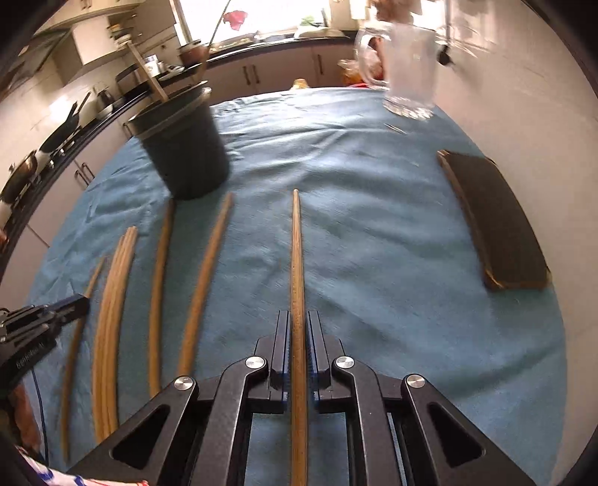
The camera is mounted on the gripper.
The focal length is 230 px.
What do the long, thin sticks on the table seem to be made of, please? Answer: They appear to be wood.
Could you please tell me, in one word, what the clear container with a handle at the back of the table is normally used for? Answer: Drinking
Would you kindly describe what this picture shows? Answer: A gripper is positioned over a table in a kitchen, with several items laid out on the table and counters and cupboards in the background.
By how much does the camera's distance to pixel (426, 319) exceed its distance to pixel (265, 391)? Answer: 2.0 inches
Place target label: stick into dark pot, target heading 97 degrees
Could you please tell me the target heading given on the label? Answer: 97 degrees
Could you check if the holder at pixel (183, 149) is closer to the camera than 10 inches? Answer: Yes
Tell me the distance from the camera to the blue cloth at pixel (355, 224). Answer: 6.5 inches
